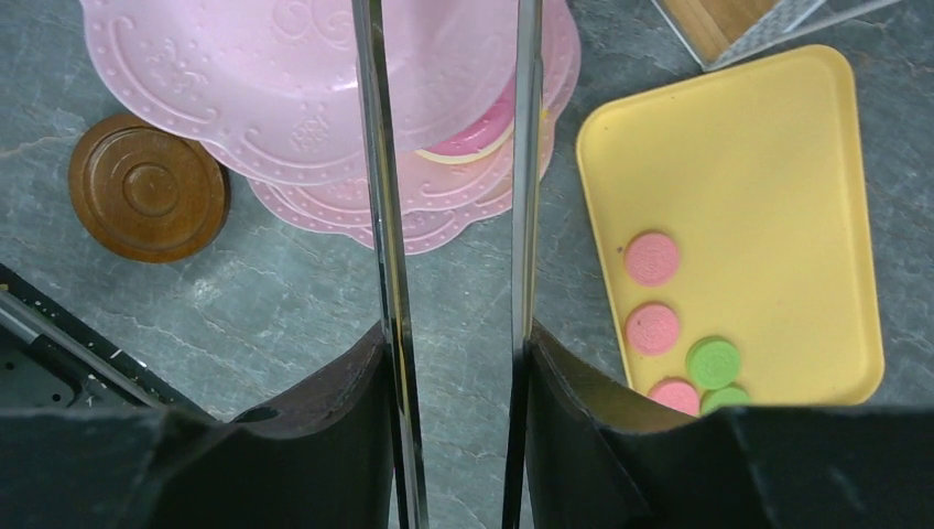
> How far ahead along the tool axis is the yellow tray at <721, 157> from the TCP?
That'd be 22 cm.
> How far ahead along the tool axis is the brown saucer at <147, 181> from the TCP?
That'd be 19 cm.
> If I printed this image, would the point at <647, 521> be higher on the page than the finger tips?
No.
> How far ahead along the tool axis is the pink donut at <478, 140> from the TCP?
That'd be 11 cm.
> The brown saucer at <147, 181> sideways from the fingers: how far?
Something like 23 cm to the left.
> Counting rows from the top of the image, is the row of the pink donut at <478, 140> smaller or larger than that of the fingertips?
The row number is smaller for the pink donut at <478, 140>.
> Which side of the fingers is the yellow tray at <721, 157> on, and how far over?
It's 21 cm to the right.
